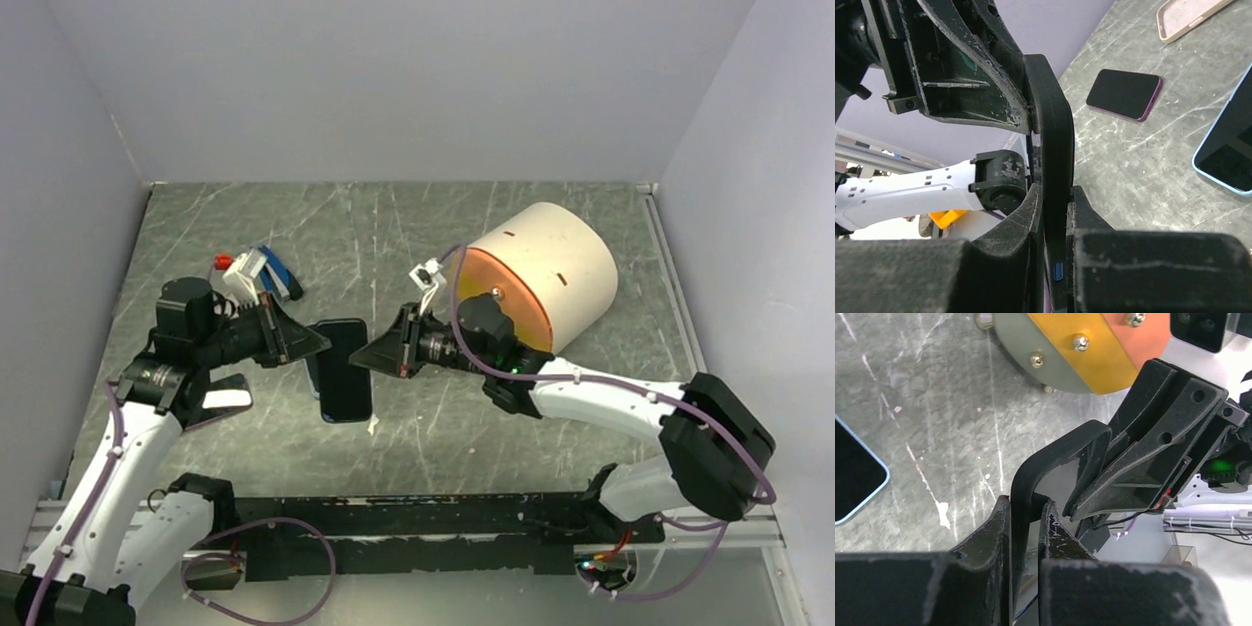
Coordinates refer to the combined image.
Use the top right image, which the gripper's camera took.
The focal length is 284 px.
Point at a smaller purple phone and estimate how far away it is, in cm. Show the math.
Position in the image: (1125, 93)
Opposite edges: (1117, 114), (1131, 71)
Apparent span = √((1131 − 1117)² + (114 − 71)²) = 45 px
Actual span ≈ 7.3 cm
Distance from the camera = focal length × actual span ÷ apparent span = 284 × 7.3 ÷ 45 = 46.1 cm
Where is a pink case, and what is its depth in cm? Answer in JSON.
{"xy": [1190, 14], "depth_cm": 39.6}
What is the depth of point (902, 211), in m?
0.401
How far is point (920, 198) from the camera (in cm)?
39.2
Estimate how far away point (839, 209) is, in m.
0.376
